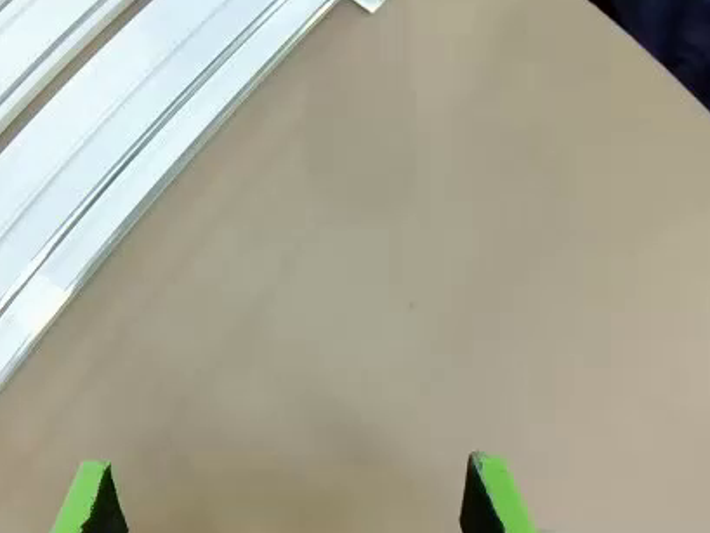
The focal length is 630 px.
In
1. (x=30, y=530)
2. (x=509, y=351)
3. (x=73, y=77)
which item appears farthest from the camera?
(x=509, y=351)

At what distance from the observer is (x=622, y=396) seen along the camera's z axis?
29.1 cm

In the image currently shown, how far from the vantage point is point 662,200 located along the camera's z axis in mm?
321

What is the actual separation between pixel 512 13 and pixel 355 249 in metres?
0.165

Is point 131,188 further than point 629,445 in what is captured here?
No

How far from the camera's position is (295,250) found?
0.265 metres

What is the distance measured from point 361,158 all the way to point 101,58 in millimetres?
126

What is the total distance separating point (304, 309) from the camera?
0.261 metres

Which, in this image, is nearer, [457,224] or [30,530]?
[30,530]

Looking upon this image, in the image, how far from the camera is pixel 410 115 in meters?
0.292

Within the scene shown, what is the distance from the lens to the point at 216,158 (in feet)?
0.867

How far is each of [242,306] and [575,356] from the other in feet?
0.516

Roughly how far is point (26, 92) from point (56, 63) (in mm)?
19

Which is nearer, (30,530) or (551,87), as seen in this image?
(30,530)

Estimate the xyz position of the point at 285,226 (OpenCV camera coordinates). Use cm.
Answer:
(-2.9, -1.7, 26.6)

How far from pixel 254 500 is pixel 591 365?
0.168 m

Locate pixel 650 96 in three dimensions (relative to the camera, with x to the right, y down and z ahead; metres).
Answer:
(0.174, -0.099, 0.335)

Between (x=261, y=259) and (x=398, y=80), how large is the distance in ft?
0.361

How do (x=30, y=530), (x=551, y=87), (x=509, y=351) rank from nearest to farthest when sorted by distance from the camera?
(x=30, y=530) → (x=509, y=351) → (x=551, y=87)

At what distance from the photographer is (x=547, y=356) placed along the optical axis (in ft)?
0.933

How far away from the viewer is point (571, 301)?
0.293 m

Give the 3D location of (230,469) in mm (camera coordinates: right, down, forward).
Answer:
(-49, 81, 240)

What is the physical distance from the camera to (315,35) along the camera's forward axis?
0.288 m
